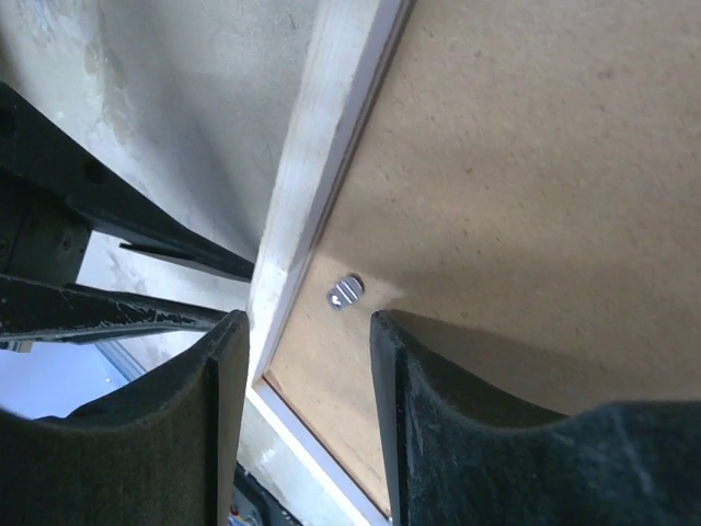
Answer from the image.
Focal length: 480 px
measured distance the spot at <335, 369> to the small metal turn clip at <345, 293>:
4.3 cm
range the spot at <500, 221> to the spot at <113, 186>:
12.5 cm
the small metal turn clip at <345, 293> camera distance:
16.4 cm
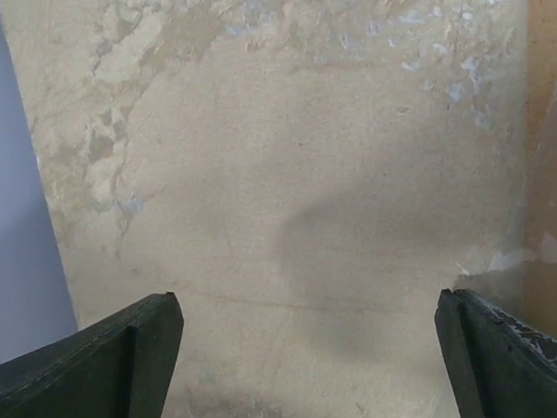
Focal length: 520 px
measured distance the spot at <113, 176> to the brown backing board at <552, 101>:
18.0 cm
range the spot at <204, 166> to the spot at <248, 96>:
3.5 cm
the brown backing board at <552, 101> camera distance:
12.1 cm
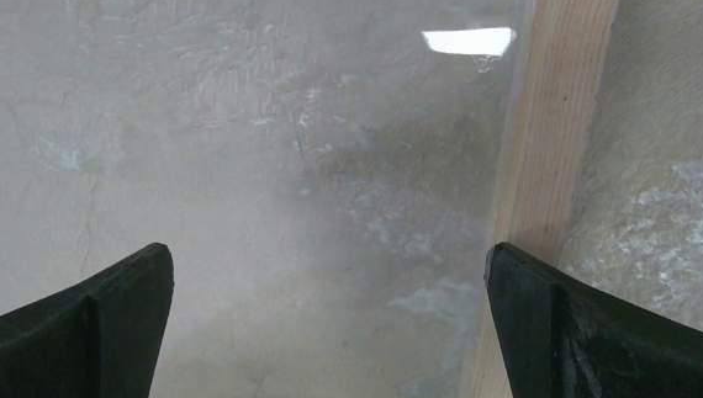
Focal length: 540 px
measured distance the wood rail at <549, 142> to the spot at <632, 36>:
3.5 cm
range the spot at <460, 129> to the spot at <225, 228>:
9.1 cm
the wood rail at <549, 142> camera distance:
15.0 cm
